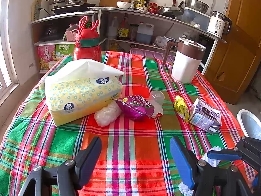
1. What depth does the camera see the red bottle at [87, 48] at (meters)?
It's 0.254 meters away.
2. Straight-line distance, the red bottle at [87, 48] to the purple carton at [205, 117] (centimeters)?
Estimated: 30.6 centimeters.
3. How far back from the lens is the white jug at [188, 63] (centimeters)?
The depth is 31.3 centimeters.
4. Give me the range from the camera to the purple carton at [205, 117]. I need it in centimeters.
The camera is 21.3 centimeters from the purple carton at [205, 117].
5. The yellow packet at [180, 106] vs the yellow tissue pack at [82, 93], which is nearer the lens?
The nearer one is the yellow tissue pack.
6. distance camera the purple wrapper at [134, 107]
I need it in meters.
Looks like 0.191 meters.
